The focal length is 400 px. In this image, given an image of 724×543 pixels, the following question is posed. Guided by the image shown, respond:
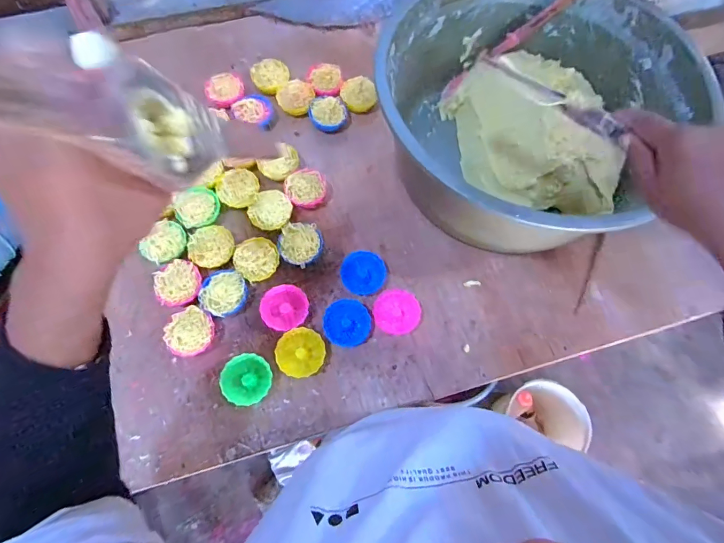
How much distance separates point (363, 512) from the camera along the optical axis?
269 mm

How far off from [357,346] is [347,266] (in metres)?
0.109

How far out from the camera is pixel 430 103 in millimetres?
671

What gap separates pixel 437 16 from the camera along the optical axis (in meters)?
0.569

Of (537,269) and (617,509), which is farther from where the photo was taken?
(537,269)

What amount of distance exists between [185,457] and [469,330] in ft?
1.264

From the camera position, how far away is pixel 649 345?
1220mm

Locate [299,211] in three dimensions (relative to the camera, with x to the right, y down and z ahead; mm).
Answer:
(-93, -89, 592)

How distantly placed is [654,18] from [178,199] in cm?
68.6

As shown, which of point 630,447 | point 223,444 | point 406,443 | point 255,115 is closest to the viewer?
point 406,443

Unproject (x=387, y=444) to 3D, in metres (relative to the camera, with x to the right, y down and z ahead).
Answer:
(0.021, 0.143, 0.327)

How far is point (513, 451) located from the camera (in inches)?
11.53

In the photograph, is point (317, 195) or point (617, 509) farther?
point (317, 195)

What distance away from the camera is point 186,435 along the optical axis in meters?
0.474

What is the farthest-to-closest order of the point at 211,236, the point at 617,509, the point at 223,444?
the point at 211,236 → the point at 223,444 → the point at 617,509

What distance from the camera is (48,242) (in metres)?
0.219

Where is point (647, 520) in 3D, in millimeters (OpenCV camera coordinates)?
(164, 143, 227)

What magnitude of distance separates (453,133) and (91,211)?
1.841 feet

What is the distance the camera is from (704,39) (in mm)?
1111

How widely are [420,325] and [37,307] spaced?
1.336 ft

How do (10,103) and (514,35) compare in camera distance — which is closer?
(10,103)

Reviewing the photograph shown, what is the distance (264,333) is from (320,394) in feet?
0.366

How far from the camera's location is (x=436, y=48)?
0.612 m
